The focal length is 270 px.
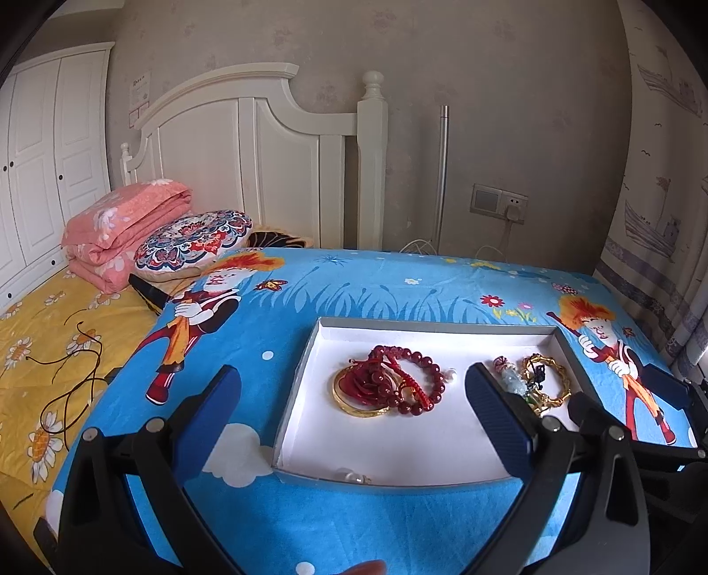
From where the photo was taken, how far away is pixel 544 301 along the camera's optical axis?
36.8 centimetres

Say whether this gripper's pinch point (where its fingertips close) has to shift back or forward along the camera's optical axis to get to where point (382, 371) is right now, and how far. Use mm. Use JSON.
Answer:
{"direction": "forward", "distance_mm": 92}

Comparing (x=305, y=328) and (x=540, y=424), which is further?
(x=305, y=328)

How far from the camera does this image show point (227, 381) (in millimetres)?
96

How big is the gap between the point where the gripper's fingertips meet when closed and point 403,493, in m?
0.116

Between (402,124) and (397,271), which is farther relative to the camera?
(402,124)

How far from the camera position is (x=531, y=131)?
54.4cm

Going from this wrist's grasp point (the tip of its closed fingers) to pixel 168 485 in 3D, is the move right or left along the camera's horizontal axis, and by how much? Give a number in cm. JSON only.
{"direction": "left", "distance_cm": 4.4}

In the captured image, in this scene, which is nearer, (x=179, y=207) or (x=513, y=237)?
(x=513, y=237)

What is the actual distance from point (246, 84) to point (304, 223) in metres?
0.554

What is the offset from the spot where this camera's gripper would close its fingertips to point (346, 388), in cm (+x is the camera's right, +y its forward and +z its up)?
(-0.5, 9.6, -4.9)

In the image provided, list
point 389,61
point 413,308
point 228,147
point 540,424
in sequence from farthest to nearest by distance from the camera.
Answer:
point 228,147 → point 389,61 → point 413,308 → point 540,424

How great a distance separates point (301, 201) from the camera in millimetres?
847

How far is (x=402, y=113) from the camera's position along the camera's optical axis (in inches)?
25.61

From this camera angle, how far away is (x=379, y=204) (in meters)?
0.760

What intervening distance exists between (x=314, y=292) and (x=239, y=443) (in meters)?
0.232

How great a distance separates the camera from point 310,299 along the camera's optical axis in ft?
1.210

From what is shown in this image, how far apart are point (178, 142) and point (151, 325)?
83.6 cm

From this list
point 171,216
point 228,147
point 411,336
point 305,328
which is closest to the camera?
point 411,336

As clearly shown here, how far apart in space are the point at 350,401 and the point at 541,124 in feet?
2.710

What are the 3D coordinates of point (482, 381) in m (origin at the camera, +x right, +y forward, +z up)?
(0.050, 0.094, -0.035)

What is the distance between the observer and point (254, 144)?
0.793 m

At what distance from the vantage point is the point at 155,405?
0.674ft

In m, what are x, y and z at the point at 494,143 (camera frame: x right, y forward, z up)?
(0.394, 0.605, 0.413)

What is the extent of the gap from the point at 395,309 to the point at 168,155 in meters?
1.249

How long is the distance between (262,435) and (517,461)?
0.655 ft

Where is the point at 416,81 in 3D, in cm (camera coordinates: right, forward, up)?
(17.8, 58.4, 58.9)
